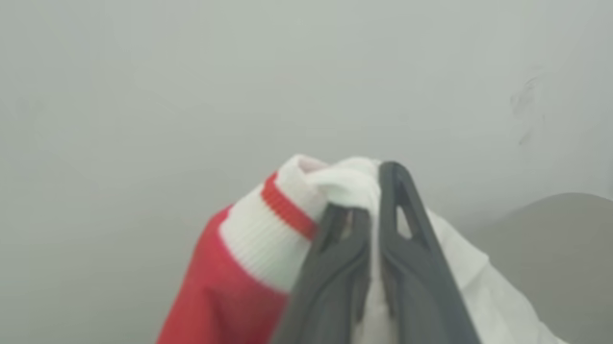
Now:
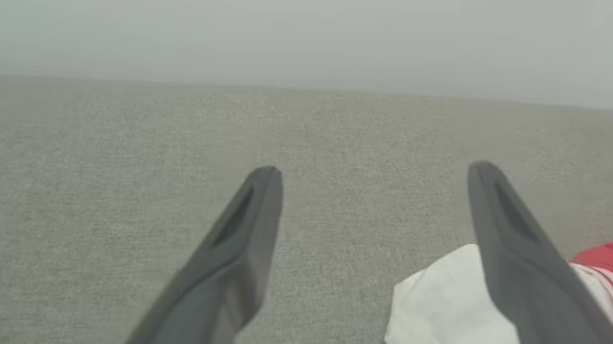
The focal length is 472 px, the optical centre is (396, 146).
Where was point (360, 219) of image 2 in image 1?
out of view
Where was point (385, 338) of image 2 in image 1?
out of view
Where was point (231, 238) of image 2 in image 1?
moved
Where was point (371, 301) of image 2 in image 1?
out of view
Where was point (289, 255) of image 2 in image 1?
out of view
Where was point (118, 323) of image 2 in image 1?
out of view
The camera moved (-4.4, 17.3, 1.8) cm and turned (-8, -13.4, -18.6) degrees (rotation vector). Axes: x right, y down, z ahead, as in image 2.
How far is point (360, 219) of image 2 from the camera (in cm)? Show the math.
In image 1: out of view, so can't triangulate
Depth by eye ≈ 31.3 cm
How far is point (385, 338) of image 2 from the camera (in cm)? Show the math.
In image 1: out of view, so can't triangulate
Depth by eye ≈ 24.5 cm
